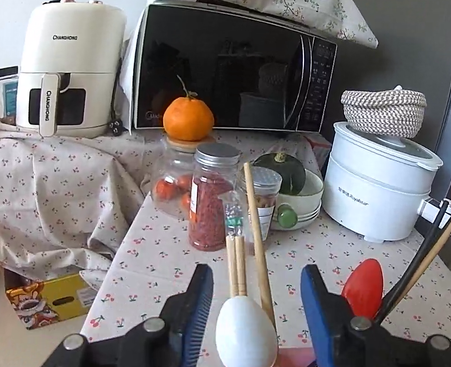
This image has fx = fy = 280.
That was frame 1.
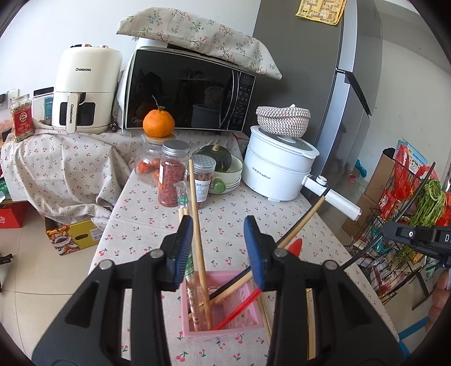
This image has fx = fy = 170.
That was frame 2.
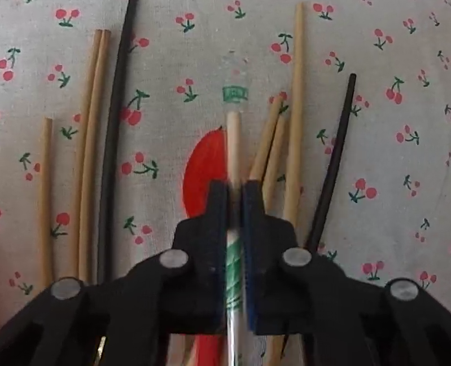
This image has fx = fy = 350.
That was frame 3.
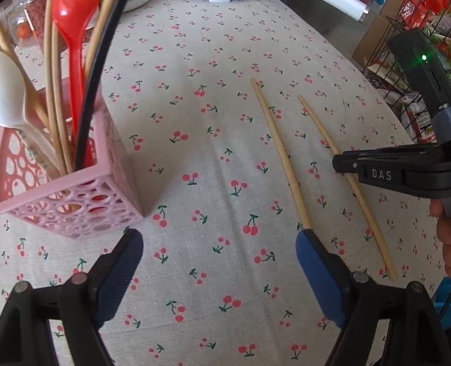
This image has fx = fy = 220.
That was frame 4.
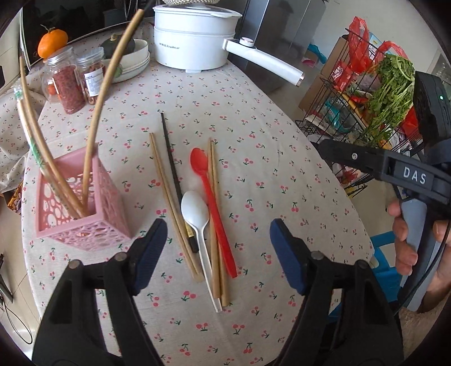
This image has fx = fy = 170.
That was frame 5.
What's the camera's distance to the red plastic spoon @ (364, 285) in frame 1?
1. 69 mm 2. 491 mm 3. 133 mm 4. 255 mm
3. 133 mm
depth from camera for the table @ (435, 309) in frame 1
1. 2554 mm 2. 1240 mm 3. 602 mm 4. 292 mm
4. 292 mm
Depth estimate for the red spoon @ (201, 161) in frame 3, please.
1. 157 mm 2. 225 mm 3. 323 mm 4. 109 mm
1. 157 mm
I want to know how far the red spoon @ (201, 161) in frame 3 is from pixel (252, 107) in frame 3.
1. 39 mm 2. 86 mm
1. 39 mm
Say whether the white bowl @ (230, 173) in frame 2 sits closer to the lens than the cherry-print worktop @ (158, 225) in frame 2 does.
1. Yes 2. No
2. No
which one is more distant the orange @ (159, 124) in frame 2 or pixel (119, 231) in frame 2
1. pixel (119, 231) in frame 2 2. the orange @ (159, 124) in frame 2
2. the orange @ (159, 124) in frame 2
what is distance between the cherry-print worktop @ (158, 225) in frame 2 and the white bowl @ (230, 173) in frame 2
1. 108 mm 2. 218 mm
2. 218 mm
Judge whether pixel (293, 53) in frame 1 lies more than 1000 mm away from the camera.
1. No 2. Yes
1. No
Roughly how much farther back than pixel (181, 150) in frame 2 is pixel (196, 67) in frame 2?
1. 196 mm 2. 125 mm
2. 125 mm
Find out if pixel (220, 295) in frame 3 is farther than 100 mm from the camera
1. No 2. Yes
1. No
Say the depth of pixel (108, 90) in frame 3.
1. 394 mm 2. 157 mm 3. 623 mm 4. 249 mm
2. 157 mm
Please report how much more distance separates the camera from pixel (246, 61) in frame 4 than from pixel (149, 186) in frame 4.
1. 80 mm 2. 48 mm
1. 80 mm
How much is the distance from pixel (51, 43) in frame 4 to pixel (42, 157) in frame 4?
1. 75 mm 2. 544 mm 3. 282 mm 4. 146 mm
1. 75 mm
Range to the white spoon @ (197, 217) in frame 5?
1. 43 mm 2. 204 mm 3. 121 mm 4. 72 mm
2. 204 mm
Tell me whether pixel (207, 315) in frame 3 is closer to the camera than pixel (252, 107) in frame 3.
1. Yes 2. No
1. Yes
